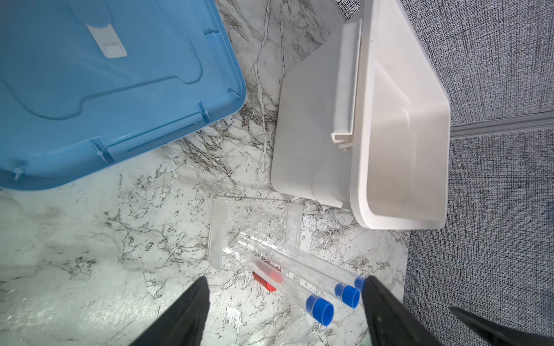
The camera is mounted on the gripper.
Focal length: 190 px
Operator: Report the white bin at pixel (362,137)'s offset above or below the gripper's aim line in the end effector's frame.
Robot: 42 mm up
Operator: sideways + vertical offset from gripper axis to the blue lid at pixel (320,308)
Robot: 29 mm right and 65 mm down
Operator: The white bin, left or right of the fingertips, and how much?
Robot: 69 mm right
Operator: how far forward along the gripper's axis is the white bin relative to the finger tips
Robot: 101 mm
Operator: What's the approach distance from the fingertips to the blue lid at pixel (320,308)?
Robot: 31 mm
